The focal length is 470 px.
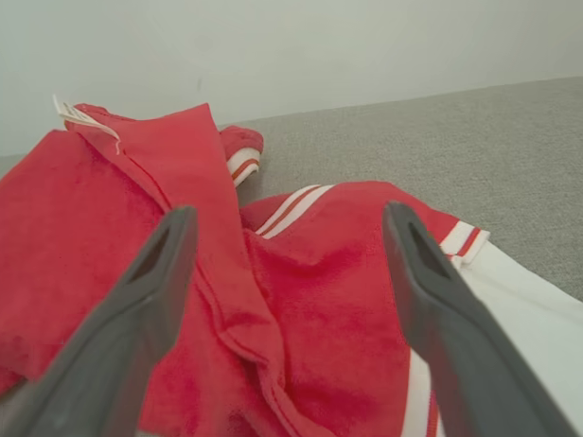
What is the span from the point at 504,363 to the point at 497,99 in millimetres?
415

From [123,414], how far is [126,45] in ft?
1.973

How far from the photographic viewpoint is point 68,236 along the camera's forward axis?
9.03 inches

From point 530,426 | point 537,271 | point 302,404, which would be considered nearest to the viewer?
point 530,426

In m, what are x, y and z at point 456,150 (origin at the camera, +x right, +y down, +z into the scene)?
(0.123, -0.050, 0.336)

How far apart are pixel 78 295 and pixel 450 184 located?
225mm

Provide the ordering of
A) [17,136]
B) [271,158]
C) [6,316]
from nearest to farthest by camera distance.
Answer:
1. [6,316]
2. [271,158]
3. [17,136]

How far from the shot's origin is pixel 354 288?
221mm

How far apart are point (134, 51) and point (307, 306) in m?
0.497

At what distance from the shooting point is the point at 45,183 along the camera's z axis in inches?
9.68

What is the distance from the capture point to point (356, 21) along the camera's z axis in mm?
563

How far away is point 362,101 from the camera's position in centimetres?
61.2

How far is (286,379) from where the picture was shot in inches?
7.31

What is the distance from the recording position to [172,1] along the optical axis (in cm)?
55.8

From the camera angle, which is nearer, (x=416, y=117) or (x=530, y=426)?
(x=530, y=426)

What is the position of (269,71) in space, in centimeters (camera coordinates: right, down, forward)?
(-2.8, -19.2, 59.9)

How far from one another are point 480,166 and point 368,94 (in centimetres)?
32.3

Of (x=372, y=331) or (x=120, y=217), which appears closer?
(x=372, y=331)

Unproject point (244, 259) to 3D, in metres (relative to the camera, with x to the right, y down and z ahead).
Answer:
(-0.021, 0.019, 0.217)

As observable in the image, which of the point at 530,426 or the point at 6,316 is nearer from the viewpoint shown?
the point at 530,426

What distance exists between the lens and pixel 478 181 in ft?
0.980

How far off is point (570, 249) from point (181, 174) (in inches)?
8.02

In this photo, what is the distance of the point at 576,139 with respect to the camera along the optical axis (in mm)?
332
